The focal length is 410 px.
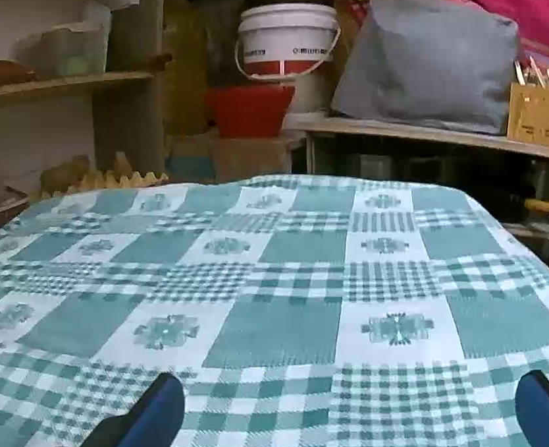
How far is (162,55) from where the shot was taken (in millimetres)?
898

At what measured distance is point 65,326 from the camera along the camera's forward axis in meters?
0.281

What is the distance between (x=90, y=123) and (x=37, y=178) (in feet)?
0.771

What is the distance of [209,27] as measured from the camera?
1198 mm

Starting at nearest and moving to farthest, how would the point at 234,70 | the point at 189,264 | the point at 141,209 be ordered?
the point at 189,264, the point at 141,209, the point at 234,70

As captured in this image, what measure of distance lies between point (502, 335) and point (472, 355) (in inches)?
1.28

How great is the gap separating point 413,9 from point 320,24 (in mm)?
285

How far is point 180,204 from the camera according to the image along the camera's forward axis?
1.860 ft

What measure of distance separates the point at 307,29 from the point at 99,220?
81.9cm

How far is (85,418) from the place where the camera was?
0.190m

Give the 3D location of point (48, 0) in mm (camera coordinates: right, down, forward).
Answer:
(-610, -571, 813)

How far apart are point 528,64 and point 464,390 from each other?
1.124 metres

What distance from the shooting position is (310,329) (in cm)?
26.2

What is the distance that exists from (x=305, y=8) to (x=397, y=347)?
41.26 inches

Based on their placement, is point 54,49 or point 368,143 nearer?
point 54,49

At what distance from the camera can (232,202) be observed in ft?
1.839

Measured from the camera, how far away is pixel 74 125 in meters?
1.014

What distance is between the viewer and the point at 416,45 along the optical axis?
86.3cm

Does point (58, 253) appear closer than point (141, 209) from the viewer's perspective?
Yes

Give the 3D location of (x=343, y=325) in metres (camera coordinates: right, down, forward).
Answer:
(0.046, 0.068, 0.264)

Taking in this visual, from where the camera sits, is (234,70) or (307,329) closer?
(307,329)

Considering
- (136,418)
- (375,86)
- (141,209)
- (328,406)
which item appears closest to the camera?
(136,418)

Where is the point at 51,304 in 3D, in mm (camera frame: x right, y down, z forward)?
(-200, 65, 313)
